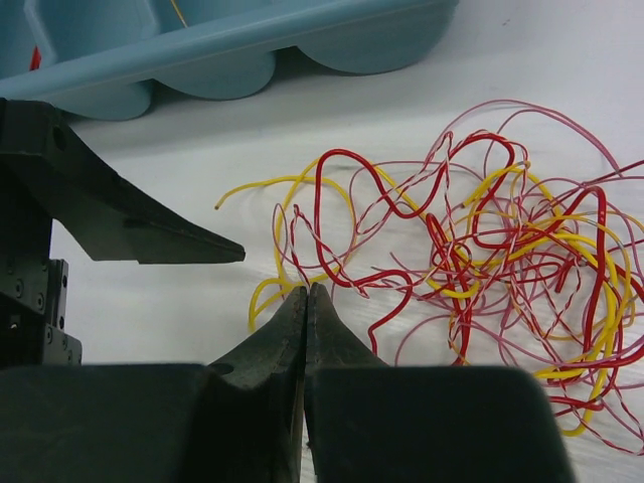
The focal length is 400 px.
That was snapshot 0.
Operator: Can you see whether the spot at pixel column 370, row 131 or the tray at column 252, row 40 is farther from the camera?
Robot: spot at pixel column 370, row 131
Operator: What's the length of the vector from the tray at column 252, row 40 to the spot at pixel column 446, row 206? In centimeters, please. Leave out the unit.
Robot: 15.0
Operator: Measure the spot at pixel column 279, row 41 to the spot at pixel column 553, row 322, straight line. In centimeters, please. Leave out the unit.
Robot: 21.6
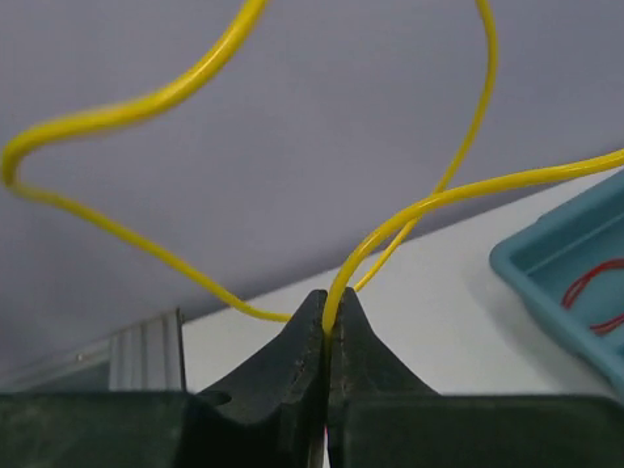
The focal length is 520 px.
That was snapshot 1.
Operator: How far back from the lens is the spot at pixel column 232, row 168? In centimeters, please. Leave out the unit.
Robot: 60.2
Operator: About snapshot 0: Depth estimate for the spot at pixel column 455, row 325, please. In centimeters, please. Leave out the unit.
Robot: 22.5
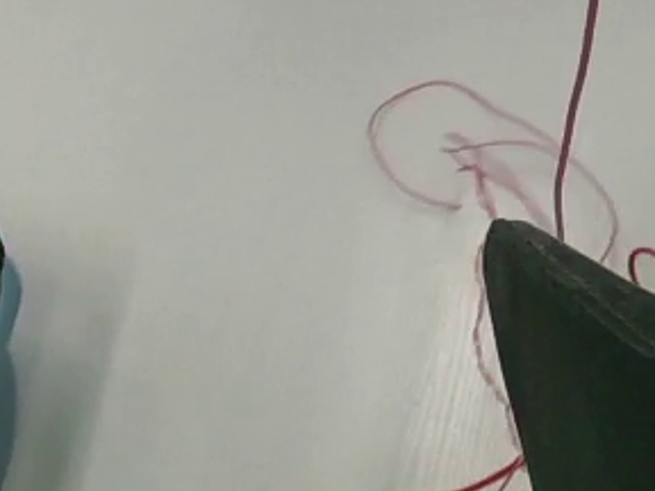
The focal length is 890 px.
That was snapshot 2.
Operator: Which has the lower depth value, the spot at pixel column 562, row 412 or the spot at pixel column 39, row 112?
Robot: spot at pixel column 562, row 412
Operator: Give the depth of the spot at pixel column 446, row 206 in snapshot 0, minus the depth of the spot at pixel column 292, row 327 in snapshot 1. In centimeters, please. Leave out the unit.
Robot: 13.6
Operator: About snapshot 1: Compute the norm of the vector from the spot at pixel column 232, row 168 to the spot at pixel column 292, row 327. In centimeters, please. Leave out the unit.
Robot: 50.8
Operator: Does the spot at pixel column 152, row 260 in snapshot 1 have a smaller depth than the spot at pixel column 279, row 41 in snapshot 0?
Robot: No
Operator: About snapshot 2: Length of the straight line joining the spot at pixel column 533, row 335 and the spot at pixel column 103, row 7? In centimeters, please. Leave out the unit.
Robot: 47.4
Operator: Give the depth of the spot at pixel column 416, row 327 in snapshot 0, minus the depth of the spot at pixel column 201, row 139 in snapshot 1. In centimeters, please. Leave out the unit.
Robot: -33.7
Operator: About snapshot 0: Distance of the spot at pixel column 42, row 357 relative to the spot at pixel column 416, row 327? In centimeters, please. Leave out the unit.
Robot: 18.1
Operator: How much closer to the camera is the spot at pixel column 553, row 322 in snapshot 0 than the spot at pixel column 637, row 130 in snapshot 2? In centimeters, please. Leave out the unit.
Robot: 24.1
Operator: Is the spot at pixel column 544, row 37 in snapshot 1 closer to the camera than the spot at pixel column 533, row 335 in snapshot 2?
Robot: No
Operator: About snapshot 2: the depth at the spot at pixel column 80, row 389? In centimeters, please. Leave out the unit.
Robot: 44.2
